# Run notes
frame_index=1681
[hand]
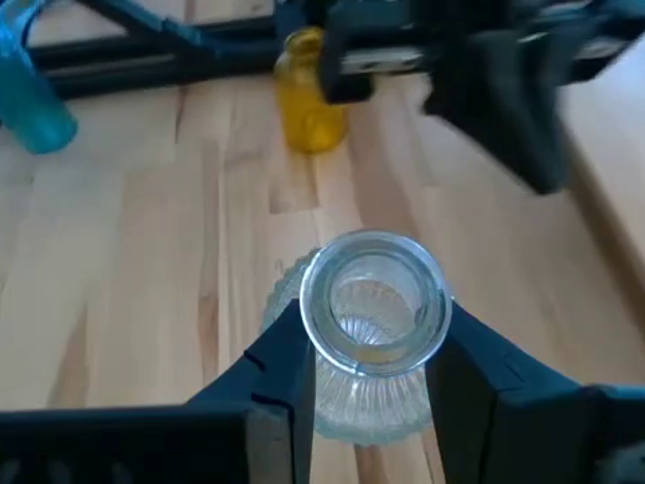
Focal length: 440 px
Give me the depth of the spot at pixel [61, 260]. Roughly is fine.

36 centimeters

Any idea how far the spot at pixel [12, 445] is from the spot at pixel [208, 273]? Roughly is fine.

32 centimeters

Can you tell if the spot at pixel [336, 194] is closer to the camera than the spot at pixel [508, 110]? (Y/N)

N

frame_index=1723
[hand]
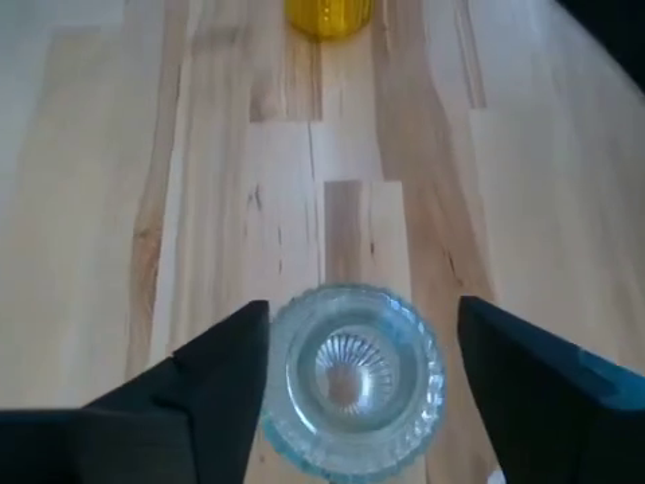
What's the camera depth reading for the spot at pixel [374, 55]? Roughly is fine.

28 centimeters

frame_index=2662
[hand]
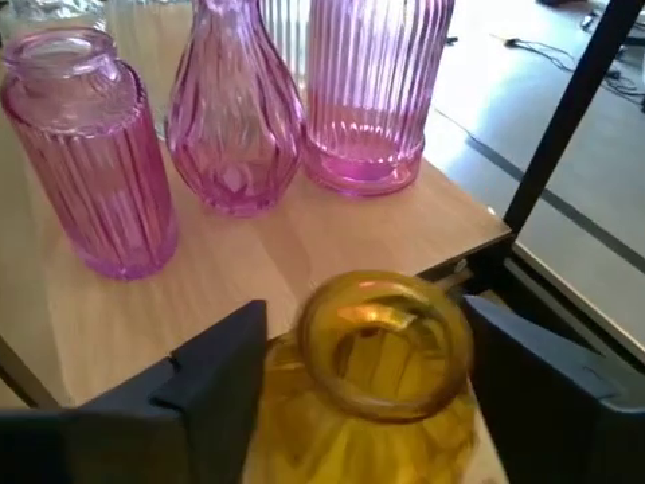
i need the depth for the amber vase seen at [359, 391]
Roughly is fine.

9 centimeters

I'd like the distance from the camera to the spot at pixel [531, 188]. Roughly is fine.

19 centimeters

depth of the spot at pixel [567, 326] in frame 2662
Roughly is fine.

21 centimeters

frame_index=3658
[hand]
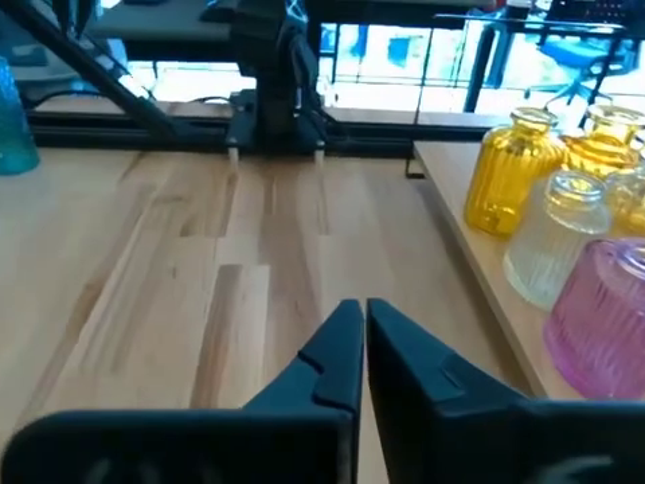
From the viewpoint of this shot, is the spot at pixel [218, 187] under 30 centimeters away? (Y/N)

N

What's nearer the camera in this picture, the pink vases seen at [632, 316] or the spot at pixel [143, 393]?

The pink vases seen at [632, 316]

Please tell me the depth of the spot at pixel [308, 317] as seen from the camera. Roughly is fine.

34 centimeters

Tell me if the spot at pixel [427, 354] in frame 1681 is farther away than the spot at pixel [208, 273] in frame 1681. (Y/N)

N

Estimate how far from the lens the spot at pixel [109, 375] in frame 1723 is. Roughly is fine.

21 centimeters

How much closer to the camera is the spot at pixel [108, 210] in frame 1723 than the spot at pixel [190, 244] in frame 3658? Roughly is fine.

16 centimeters

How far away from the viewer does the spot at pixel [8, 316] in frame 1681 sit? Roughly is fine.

34 centimeters

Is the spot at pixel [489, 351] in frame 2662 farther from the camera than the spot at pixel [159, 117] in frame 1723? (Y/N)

N

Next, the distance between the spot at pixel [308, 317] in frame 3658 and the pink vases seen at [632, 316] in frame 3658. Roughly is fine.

21 centimeters

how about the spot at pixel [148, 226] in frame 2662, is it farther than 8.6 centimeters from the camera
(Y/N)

Y

